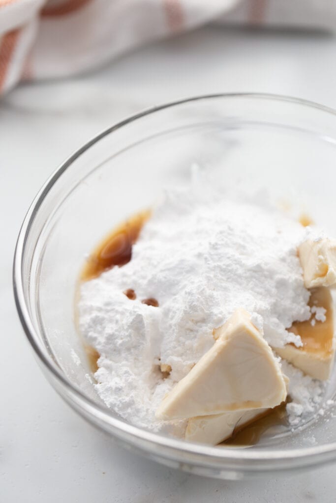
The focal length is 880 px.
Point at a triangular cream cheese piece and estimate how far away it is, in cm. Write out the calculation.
Position in the image: (229, 376)
Edge pixels: (162, 419), (269, 349)
Size in the image = √((269 - 162)² + (419 - 349)²) = 128 px
True size ≈ 4.8 cm
Depth = focal length · true size / size in the image = 880 · 4.8 / 128 = 33.0 cm
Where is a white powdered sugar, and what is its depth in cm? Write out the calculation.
Position in the image: (193, 298)
Edge pixels: (95, 377), (292, 220)
Size in the image = √((292 - 95)² + (377 - 220)²) = 252 px
True size ≈ 10.5 cm
Depth = focal length · true size / size in the image = 880 · 10.5 / 252 = 36.7 cm
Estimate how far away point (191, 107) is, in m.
0.428
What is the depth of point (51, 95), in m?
0.491
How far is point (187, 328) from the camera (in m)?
0.353
